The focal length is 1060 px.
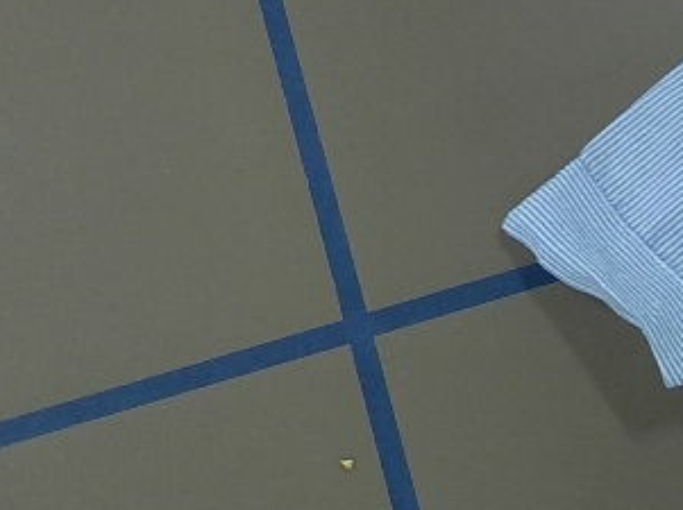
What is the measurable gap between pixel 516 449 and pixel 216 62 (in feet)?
0.679

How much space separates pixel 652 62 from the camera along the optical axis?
0.435 metres

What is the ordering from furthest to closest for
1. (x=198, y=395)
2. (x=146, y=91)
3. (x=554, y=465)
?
(x=146, y=91), (x=198, y=395), (x=554, y=465)

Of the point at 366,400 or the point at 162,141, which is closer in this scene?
the point at 366,400

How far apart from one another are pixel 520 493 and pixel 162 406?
14.6 cm

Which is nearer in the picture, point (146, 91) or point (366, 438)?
point (366, 438)

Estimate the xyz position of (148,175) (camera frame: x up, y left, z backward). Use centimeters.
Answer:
(3.4, 8.0, -45.7)

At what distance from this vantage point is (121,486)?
43.3cm

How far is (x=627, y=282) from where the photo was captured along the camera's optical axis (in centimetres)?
40.3

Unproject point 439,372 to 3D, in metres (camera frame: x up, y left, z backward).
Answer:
(-0.047, -0.039, -0.423)

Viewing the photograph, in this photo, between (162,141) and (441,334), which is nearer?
(441,334)

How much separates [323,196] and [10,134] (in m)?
0.137

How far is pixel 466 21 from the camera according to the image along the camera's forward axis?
450 millimetres

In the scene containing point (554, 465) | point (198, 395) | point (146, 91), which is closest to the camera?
point (554, 465)

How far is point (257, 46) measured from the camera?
18.17 inches

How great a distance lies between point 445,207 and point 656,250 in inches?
3.47

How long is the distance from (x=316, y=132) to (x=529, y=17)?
0.105 metres

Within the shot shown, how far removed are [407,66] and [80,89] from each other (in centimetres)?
14.0

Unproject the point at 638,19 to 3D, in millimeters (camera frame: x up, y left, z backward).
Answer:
(102, -127, -439)

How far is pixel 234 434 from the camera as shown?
0.430 meters

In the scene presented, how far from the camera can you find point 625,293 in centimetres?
39.8

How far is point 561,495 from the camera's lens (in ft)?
1.332

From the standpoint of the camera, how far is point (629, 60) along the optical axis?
436mm
